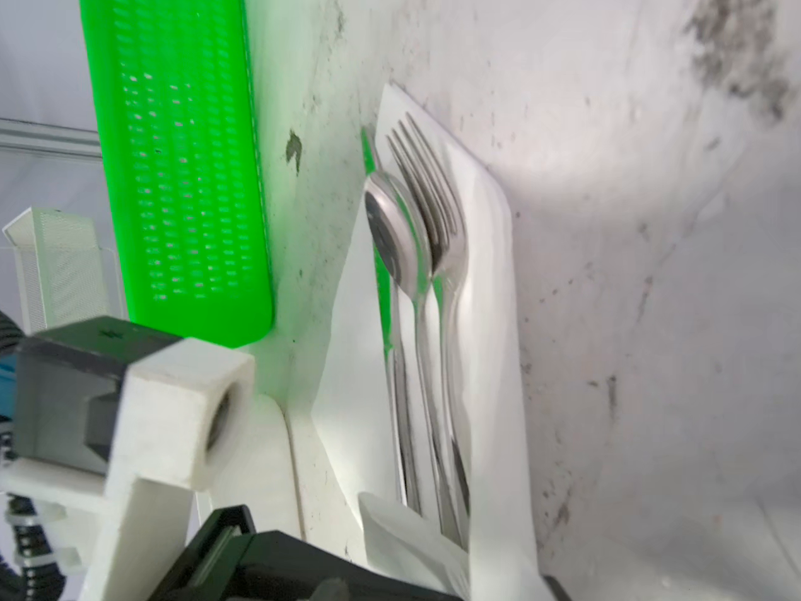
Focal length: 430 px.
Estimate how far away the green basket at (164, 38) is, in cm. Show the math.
True size ≈ 10.2 cm
Opposite edges: (105, 173), (257, 158)
Size in pixels = √((257 − 105)² + (173 − 158)²) = 153 px
Depth = focal length × true size ÷ size in pixels = 430 × 10.2 ÷ 153 = 28.7 cm
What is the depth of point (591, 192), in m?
0.105
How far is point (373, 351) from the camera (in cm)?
21.0
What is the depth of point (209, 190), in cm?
30.7
